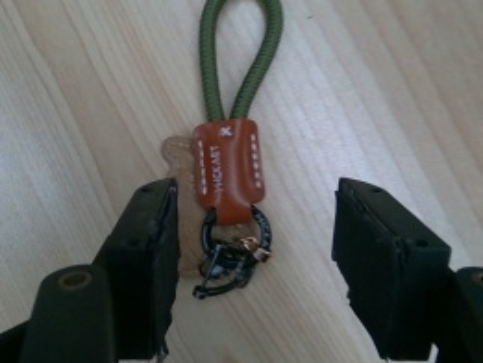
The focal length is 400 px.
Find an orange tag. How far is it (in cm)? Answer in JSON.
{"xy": [228, 167], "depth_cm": 15.3}
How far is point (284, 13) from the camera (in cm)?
17.1
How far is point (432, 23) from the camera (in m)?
0.168
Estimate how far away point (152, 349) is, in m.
0.075
